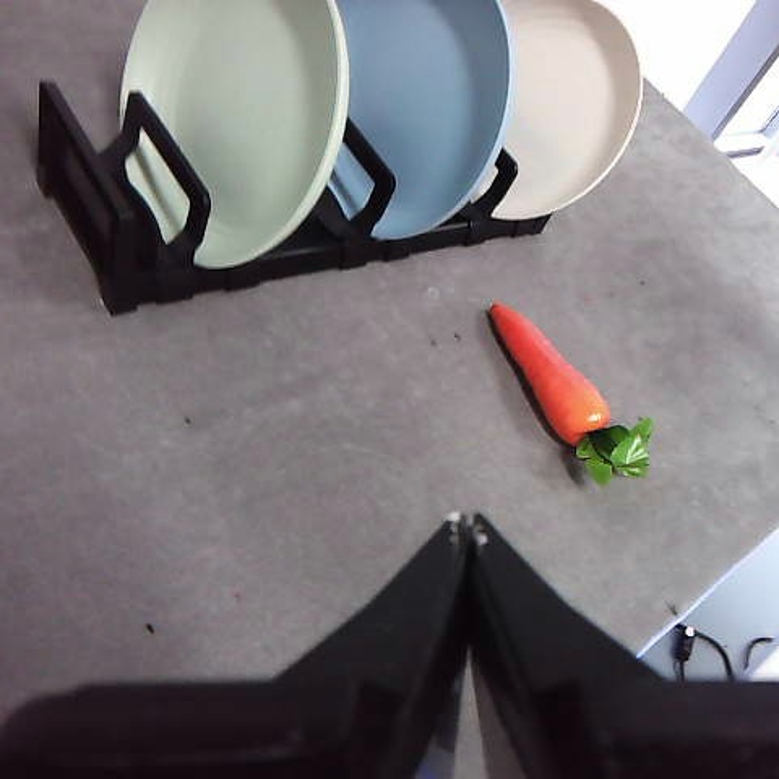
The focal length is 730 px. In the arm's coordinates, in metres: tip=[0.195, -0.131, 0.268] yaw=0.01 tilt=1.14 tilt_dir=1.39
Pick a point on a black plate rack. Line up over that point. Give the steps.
Black plate rack: pixel (116, 228)
Spot straight below the gripper: below the picture
Error right in the picture ≈ -0.132 m
Error up in the picture ≈ 0.273 m
Picture right, in the arm's axes = (cos(yaw), sin(yaw)) = (cos(0.01), sin(0.01)) = (1.000, 0.010)
Picture up, in the arm's axes = (-sin(yaw), cos(yaw)) = (-0.010, 1.000)
Move = error right · picture right + error up · picture up = -0.132 · (1.000, 0.010) + 0.273 · (-0.010, 1.000) = (-0.135, 0.272) m
New position = tip + move = (0.195, -0.131) + (-0.135, 0.272) = (0.060, 0.141) m
Distance to move = √((-0.135)² + 0.272²) = 0.304 m
Lined up before the move (within 0.02 m)? 0.304 ≥ 0.02, so no
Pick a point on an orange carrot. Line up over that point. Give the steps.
Orange carrot: pixel (552, 374)
Spot straight below the gripper: below the picture
Error right in the picture ≈ 0.163 m
Error up in the picture ≈ 0.310 m
Picture right, in the arm's axes = (cos(yaw), sin(yaw)) = (cos(0.01), sin(0.01)) = (1.000, 0.010)
Picture up, in the arm's axes = (-sin(yaw), cos(yaw)) = (-0.010, 1.000)
Move = error right · picture right + error up · picture up = 0.163 · (1.000, 0.010) + 0.310 · (-0.010, 1.000) = (0.160, 0.312) m
New position = tip + move = (0.195, -0.131) + (0.160, 0.312) = (0.355, 0.181) m
Distance to move = √(0.160² + 0.312²) = 0.351 m
Lined up before the move (within 0.02 m)? 0.351 ≥ 0.02, so no
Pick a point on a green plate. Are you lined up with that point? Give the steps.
Green plate: pixel (239, 122)
Spot straight below the gripper: below the picture
Error right in the picture ≈ -0.091 m
Error up in the picture ≈ 0.380 m
Picture right, in the arm's axes = (cos(yaw), sin(yaw)) = (cos(0.01), sin(0.01)) = (1.000, 0.010)
Picture up, in the arm's axes = (-sin(yaw), cos(yaw)) = (-0.010, 1.000)
Move = error right · picture right + error up · picture up = -0.091 · (1.000, 0.010) + 0.380 · (-0.010, 1.000) = (-0.095, 0.379) m
New position = tip + move = (0.195, -0.131) + (-0.095, 0.379) = (0.100, 0.248) m
Distance to move = √((-0.095)² + 0.379²) = 0.391 m
Lined up (within 0.02 m)? 0.391 ≥ 0.02, so no
